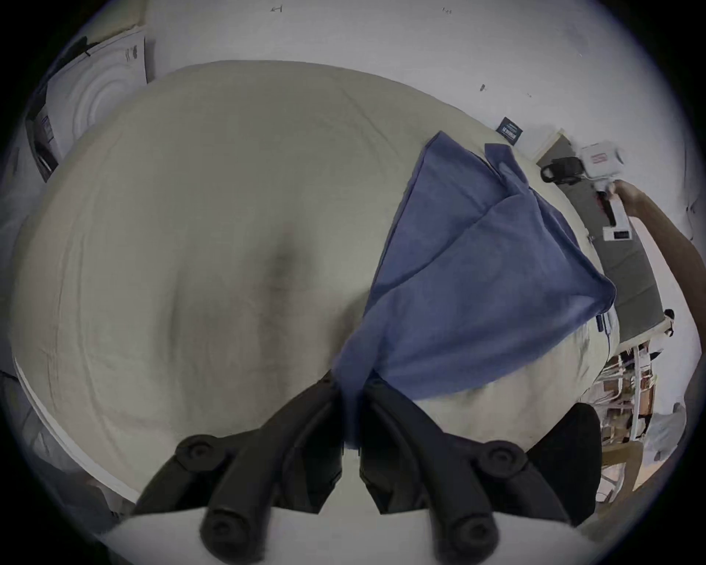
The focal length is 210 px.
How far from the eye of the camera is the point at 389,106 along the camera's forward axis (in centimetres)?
33.5

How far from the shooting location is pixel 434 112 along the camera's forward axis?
43.7 centimetres

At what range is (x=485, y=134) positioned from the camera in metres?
0.550

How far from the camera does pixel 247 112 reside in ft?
0.697

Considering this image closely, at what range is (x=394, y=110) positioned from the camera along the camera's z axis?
32.7 centimetres
